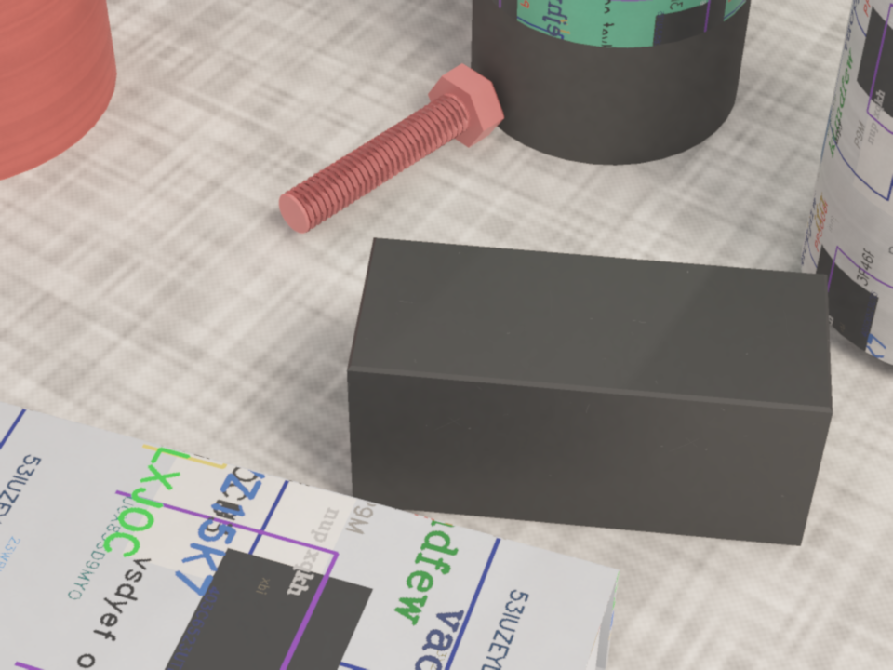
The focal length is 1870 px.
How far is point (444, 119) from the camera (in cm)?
49.9
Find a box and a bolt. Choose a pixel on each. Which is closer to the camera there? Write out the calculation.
Box: at (590, 390), depth ≈ 38.8 cm
Bolt: at (397, 148), depth ≈ 49.0 cm
Comparison: 38.8 < 49.0
Answer: box
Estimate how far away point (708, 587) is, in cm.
41.0
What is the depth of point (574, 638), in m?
0.36
